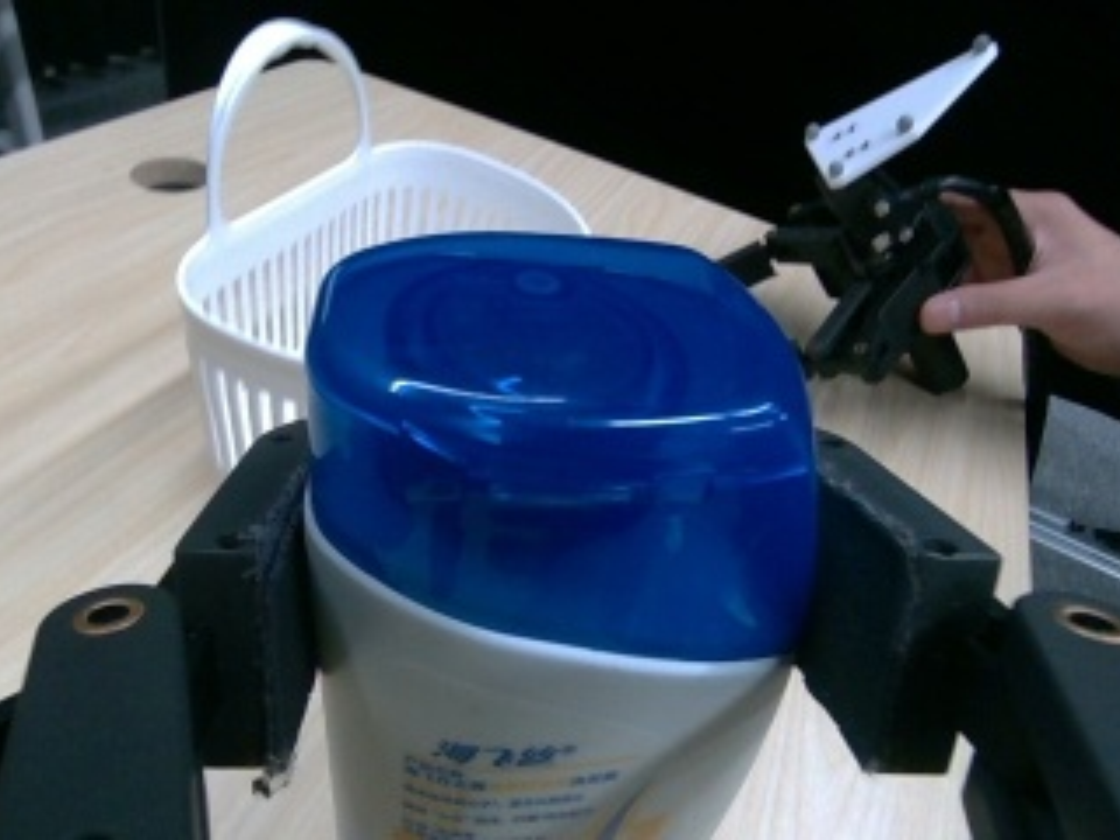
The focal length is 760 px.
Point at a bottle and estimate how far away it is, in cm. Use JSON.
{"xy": [558, 505], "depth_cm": 6.6}
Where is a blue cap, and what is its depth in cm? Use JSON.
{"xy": [565, 428], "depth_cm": 6.5}
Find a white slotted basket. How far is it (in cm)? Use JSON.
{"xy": [414, 187], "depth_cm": 33.4}
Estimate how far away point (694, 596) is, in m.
0.07
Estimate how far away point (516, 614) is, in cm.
6.9
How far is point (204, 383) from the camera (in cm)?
23.6
